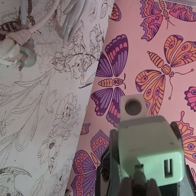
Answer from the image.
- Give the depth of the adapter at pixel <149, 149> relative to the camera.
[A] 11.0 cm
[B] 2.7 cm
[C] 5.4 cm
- A
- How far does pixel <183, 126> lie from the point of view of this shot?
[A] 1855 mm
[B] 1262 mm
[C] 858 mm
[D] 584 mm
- D
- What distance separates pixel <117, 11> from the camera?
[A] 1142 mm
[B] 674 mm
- B
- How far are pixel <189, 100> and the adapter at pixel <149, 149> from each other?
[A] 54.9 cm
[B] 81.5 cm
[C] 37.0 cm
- A
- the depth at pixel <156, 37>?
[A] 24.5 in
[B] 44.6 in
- A
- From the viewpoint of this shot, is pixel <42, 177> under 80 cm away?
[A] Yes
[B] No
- A
